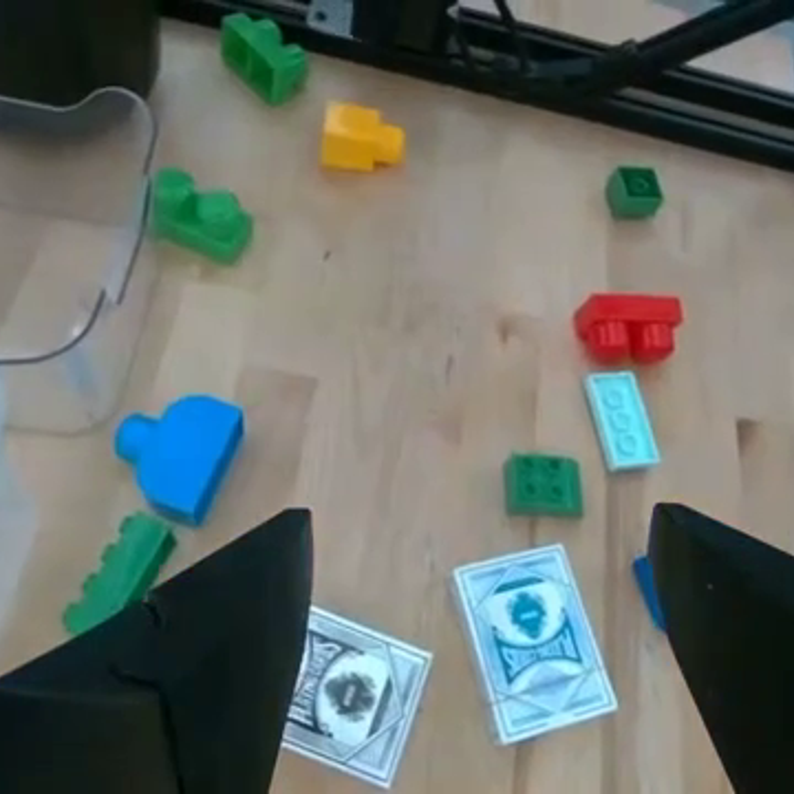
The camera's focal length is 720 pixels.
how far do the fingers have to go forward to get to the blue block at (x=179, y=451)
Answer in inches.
9.6 inches.
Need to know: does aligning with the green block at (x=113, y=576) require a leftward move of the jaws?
Yes.
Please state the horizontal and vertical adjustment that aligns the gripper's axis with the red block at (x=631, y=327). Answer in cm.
13.4 centimetres to the right / 5.8 centimetres down.
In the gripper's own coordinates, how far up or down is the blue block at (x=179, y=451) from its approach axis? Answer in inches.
3.7 inches down.
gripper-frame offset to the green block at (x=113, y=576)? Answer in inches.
6.0 inches to the left / 5.4 inches down / 7.7 inches forward.
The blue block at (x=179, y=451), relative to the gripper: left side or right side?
Left.
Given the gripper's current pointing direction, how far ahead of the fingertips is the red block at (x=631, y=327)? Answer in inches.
14.4 inches.
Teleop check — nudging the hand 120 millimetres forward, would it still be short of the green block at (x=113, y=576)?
Yes.
